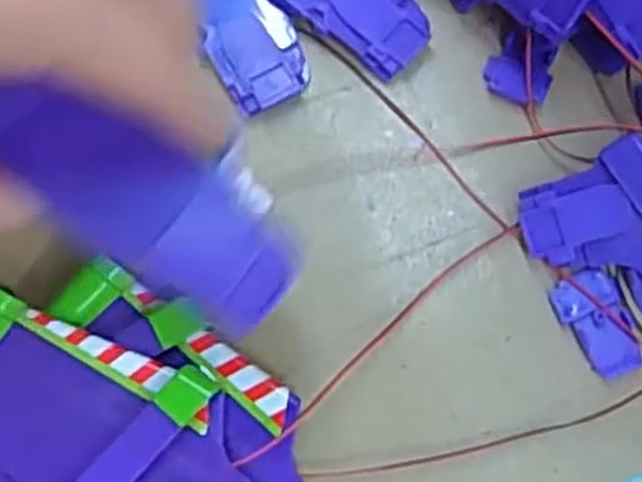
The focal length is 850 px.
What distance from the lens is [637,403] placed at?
0.661 feet

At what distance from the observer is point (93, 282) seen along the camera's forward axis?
0.707 ft

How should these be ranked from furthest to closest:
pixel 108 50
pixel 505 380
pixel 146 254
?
1. pixel 505 380
2. pixel 146 254
3. pixel 108 50

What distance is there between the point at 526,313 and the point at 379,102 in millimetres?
69

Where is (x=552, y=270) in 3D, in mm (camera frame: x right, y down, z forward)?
(60, 8, 214)

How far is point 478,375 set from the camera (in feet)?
0.690

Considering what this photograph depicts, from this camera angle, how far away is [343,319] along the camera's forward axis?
217 mm

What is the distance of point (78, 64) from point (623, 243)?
13.1 cm

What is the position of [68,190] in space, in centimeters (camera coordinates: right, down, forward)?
(-5.2, -1.1, 18.3)

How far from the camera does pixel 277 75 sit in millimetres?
230

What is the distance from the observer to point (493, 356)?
0.693 feet

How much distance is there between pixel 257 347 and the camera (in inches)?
8.49

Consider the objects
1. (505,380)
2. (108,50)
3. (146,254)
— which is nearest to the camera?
(108,50)

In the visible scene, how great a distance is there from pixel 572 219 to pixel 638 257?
0.74 inches

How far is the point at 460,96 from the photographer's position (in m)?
0.229

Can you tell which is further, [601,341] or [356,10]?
[356,10]

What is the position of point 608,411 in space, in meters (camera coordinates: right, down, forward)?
(0.070, 0.041, 0.201)

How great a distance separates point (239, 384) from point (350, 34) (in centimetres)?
9.5

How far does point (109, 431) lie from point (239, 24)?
109 millimetres

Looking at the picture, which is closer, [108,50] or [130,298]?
[108,50]

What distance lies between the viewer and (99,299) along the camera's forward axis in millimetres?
215

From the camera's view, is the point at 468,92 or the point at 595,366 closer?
the point at 595,366

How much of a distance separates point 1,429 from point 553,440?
0.423ft
